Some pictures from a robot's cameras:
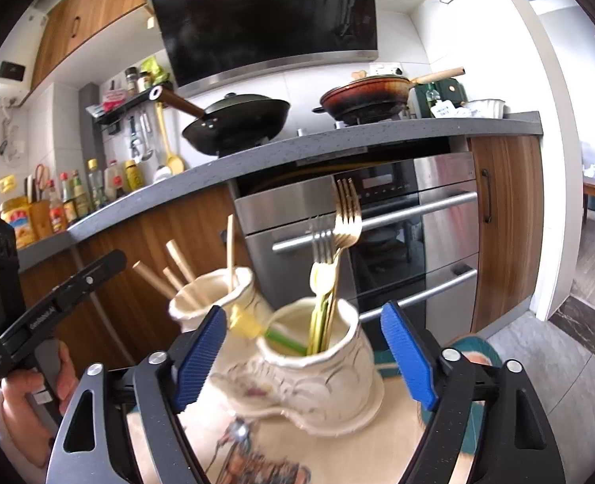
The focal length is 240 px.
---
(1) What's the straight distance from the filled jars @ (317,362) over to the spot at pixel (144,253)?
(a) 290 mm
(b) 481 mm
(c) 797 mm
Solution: b
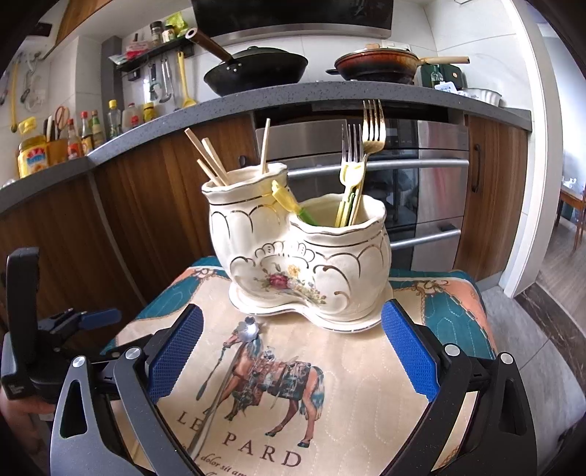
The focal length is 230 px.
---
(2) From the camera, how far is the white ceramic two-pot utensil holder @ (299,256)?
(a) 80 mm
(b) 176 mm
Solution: b
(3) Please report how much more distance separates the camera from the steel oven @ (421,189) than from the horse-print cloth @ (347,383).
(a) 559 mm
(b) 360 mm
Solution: b
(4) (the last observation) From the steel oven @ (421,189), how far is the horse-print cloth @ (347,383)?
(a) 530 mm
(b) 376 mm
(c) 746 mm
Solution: a
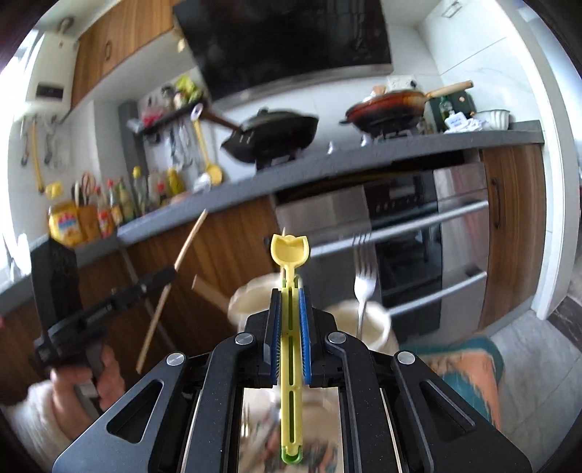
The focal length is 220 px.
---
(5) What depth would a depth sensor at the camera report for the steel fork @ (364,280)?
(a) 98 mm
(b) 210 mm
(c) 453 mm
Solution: b
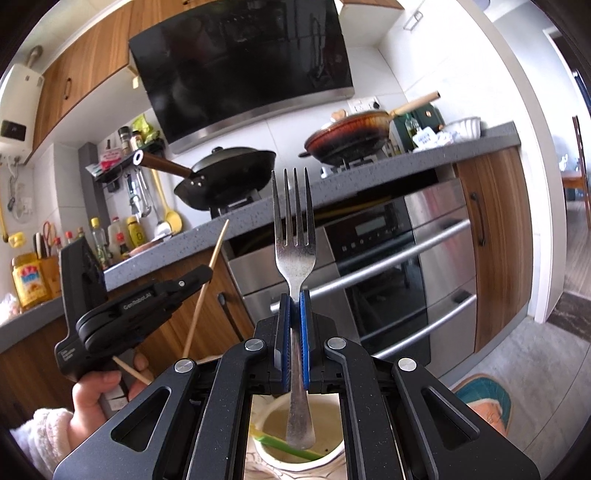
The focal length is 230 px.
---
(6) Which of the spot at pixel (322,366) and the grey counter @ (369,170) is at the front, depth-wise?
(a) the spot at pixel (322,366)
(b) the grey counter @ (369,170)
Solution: a
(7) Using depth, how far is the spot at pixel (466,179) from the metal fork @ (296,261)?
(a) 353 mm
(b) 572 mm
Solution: b
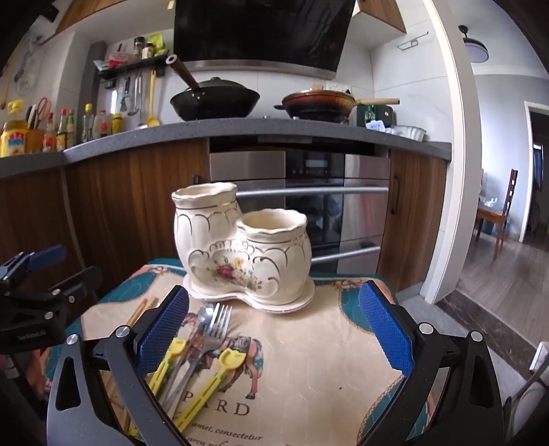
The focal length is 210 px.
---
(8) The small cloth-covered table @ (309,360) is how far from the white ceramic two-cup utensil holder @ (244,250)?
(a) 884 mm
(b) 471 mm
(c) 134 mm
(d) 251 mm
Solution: c
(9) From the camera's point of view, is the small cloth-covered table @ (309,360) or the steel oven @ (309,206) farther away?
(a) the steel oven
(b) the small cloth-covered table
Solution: a
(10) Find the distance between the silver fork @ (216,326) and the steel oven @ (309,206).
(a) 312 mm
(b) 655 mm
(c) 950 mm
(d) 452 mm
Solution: d
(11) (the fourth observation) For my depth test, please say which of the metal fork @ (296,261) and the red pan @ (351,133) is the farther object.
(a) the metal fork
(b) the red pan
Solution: b
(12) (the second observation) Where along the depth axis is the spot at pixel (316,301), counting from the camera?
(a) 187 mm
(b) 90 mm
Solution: a
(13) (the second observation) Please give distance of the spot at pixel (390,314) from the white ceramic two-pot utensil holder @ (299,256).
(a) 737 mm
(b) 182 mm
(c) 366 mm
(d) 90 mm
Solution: d
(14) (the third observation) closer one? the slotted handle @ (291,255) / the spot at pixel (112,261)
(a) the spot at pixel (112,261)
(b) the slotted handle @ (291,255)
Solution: b
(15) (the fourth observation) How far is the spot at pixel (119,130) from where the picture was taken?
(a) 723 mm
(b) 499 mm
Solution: a
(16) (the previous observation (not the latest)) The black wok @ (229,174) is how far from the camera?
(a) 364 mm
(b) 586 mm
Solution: b
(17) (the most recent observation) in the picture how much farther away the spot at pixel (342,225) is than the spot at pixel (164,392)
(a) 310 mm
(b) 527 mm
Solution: b
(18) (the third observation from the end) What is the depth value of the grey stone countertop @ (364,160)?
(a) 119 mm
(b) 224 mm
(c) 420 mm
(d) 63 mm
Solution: c
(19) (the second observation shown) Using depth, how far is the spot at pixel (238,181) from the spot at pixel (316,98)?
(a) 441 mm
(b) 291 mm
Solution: b
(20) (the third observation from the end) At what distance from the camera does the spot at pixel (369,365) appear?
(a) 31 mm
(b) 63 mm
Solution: b
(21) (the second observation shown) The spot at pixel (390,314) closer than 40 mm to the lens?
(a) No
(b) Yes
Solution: a
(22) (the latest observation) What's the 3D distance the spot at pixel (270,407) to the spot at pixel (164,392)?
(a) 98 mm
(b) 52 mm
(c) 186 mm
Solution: a
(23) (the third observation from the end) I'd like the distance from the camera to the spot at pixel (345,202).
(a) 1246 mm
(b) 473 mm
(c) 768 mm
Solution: b
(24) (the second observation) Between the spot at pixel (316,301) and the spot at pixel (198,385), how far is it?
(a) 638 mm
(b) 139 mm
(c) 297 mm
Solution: b
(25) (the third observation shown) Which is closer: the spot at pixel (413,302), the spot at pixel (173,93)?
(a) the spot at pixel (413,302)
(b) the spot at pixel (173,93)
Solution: a
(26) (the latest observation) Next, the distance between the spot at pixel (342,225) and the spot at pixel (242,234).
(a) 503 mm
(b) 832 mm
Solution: a
